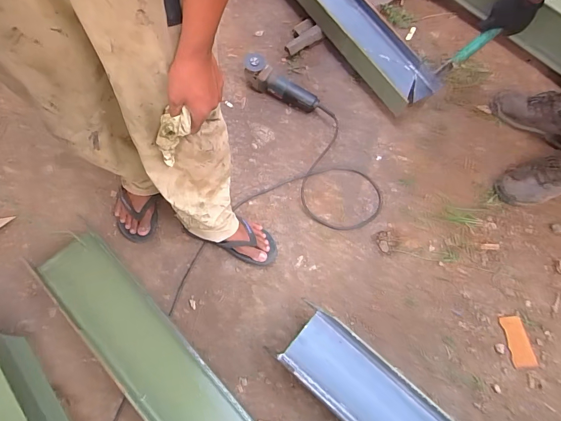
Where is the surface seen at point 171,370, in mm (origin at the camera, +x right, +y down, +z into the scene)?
(-235, 341, 781)

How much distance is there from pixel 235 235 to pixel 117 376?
1.347ft

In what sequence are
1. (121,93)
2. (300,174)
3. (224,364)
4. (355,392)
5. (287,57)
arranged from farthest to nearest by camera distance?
(287,57), (300,174), (224,364), (355,392), (121,93)

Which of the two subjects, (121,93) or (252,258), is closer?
(121,93)

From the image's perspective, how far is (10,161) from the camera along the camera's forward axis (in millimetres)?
1024

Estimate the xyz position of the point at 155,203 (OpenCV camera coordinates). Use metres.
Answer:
(-0.354, -0.019, 1.010)

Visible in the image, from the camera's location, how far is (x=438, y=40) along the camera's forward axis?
4.383 feet

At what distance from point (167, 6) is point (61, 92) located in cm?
22.4

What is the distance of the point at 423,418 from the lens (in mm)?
845

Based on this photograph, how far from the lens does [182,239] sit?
1.003 m

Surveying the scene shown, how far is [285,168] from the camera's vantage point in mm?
1103

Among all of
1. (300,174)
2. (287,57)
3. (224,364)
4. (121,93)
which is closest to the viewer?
(121,93)

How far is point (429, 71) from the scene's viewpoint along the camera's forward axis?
1180 mm

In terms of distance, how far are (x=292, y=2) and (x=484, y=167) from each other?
2.858 feet

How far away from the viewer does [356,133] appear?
3.920ft

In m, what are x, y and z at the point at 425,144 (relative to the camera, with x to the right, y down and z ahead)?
(0.468, -0.217, 1.233)

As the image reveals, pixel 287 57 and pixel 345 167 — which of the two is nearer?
pixel 345 167

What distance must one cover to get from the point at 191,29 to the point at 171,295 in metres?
0.687

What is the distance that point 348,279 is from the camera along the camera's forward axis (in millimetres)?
1027

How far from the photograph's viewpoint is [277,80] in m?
1.148

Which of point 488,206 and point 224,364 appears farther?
point 488,206

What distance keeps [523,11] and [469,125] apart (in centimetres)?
39.3

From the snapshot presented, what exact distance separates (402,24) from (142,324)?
130.3 centimetres
